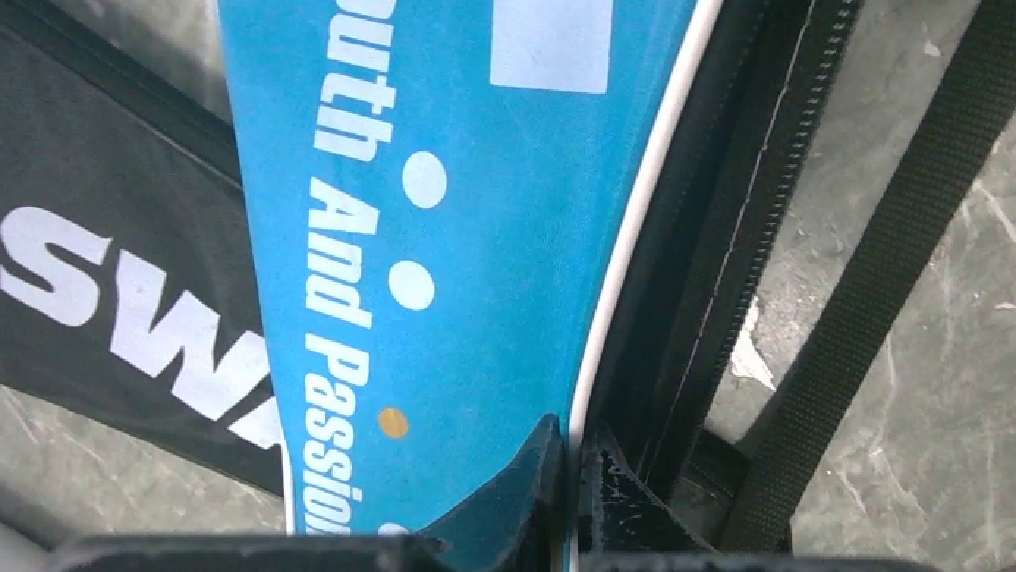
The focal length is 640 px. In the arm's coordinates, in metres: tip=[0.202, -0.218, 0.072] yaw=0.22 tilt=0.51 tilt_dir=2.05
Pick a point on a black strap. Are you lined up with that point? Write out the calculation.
Black strap: pixel (962, 115)
Where the gripper would land: (615, 334)
Gap right in the picture: about 0.090 m
Gap up in the picture: about 0.069 m
Picture right, in the arm's axes = (cos(yaw), sin(yaw)) = (cos(0.22), sin(0.22)) = (0.976, 0.218)
Picture up, in the arm's axes = (-sin(yaw), cos(yaw)) = (-0.218, 0.976)
Move = gap right * picture right + gap up * picture up = 0.090 * (0.976, 0.218) + 0.069 * (-0.218, 0.976) = (0.073, 0.087) m
Target = tip + move = (0.202, -0.218) + (0.073, 0.087) = (0.275, -0.131) m
Length of the move = sqrt(0.073^2 + 0.087^2) = 0.114 m
Lined up (within 0.02 m)? 0.114 >= 0.02, so no
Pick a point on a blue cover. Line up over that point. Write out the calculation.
Blue cover: pixel (444, 116)
Where the gripper would land: (615, 334)
Gap right in the picture: about -0.029 m
Gap up in the picture: about 0.069 m
Picture right, in the arm's axes = (cos(yaw), sin(yaw)) = (cos(0.22), sin(0.22)) = (0.976, 0.218)
Picture up, in the arm's axes = (-sin(yaw), cos(yaw)) = (-0.218, 0.976)
Move = gap right * picture right + gap up * picture up = -0.029 * (0.976, 0.218) + 0.069 * (-0.218, 0.976) = (-0.043, 0.061) m
Target = tip + move = (0.202, -0.218) + (-0.043, 0.061) = (0.159, -0.157) m
Length of the move = sqrt((-0.043)^2 + 0.061^2) = 0.075 m
Lined up before moving (within 0.02 m)? 0.075 >= 0.02, so no
